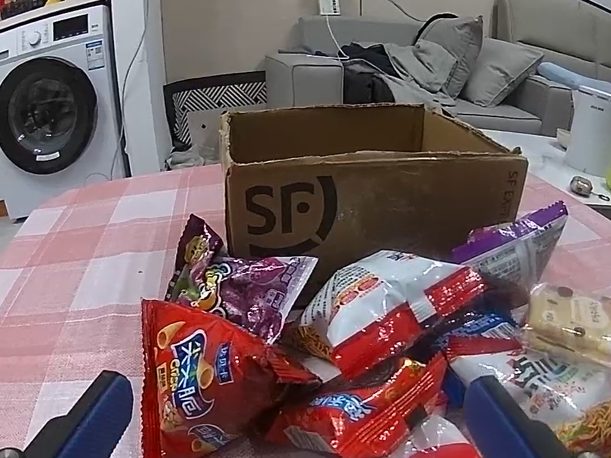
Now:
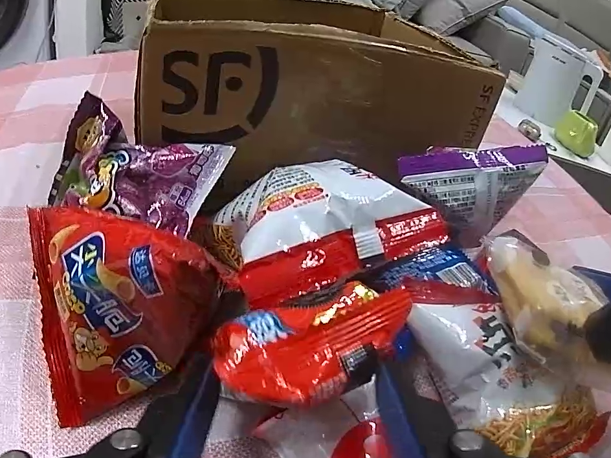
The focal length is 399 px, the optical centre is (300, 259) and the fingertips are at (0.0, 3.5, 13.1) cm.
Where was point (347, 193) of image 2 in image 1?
[397, 276]
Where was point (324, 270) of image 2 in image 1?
[394, 337]
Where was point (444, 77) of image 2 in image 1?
[473, 173]
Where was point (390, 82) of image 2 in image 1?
[427, 187]
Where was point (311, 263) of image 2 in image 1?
[383, 335]
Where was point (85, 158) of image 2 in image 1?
[194, 269]
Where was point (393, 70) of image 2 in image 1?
[429, 177]
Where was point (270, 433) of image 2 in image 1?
out of view
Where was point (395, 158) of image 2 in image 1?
[448, 250]
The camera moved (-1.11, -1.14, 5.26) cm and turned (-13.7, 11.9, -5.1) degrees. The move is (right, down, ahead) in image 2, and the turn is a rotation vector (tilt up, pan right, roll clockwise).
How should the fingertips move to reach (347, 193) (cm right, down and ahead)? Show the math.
Same point in image 1: (397, 276)
Lens distortion: small
Corrected for the turn = (397, 276) rotated by (13.7, -11.9, 5.1) degrees = (315, 185)
Disparity in x = 315 − 347 = -32 px
Pixels from centre = 315 − 300 = 15 px
Depth = (focal length × move right − pixels from centre × move ahead) ÷ disparity = (399 × (-1.11) − 15 × 5.26) ÷ (-32) = (-442.89 − 78.9) ÷ (-32) = -521.79 ÷ (-32) = 16.3 cm
Right of the camera = (x − centre x) × depth ÷ focal length = (347 − 300) × 16.3 ÷ 399 = 1.9 cm
Down from the camera = (y − centre y) × depth ÷ focal length = (193 − 259) × 16.3 ÷ 399 = -2.7 cm
Offset = (right, down, depth) − fingertips = (1.9, -2.7, 16.3) − (0.0, 3.5, 13.1) = (1.9, -6.2, 3.2) cm
Would closing now pinch that exact spot? no
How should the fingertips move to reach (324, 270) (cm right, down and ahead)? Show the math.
Same point in image 1: (394, 337)
Lens distortion: too large to triangulate
Estimated depth ≈ 15.4 cm
Right of the camera = (x − centre x) × depth ÷ focal length = (324 − 300) × 15.4 ÷ 399 = 0.9 cm
Down from the camera = (y − centre y) × depth ÷ focal length = (270 − 259) × 15.4 ÷ 399 = 0.4 cm
Offset = (right, down, depth) − fingertips = (0.9, 0.4, 15.4) − (0.0, 3.5, 13.1) = (0.9, -3.1, 2.3) cm
Would closing now pinch that exact spot? no
